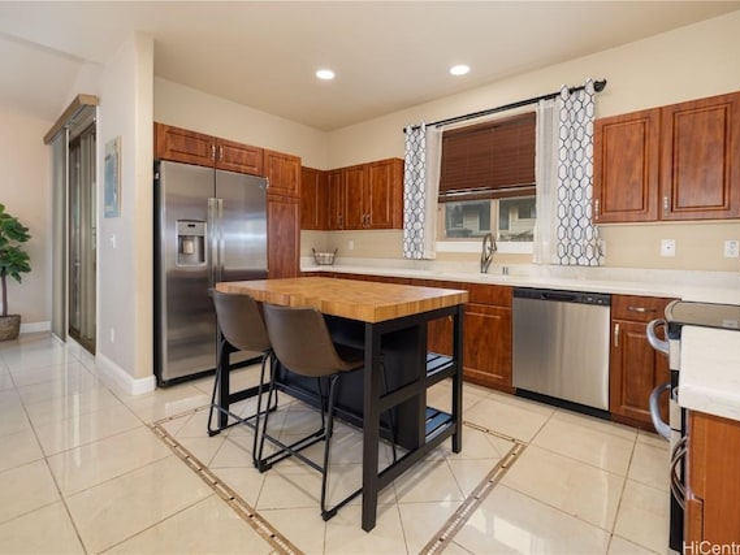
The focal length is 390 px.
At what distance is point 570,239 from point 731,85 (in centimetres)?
139

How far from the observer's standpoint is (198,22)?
2.84 metres

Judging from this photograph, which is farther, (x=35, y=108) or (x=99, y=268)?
(x=35, y=108)

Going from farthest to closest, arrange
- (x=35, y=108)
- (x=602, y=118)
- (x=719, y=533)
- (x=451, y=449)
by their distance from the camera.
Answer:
1. (x=35, y=108)
2. (x=602, y=118)
3. (x=451, y=449)
4. (x=719, y=533)

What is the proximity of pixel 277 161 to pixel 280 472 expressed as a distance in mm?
3070

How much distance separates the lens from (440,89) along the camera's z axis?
3902 millimetres

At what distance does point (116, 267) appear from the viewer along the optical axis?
334cm

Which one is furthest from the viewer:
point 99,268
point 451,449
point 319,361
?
point 99,268

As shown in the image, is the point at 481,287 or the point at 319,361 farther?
the point at 481,287

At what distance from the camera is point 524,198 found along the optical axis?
3.67 metres

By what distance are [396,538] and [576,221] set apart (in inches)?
105

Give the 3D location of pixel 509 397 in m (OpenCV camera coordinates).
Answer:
(1.11, 0.95, 3.09)

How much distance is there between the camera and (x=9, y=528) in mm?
1622

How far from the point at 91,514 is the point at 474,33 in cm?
367

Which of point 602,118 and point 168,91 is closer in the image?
point 602,118

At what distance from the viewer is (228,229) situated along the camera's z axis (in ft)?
11.5

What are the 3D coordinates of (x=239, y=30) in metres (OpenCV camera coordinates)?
(-0.97, -1.85, 2.93)

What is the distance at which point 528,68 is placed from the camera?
3431mm

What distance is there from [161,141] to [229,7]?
1174 mm

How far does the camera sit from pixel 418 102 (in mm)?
4261

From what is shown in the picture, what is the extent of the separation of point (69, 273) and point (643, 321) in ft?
18.6

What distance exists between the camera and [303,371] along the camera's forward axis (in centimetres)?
180

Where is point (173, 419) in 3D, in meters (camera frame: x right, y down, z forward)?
(-1.32, 0.95, 2.63)
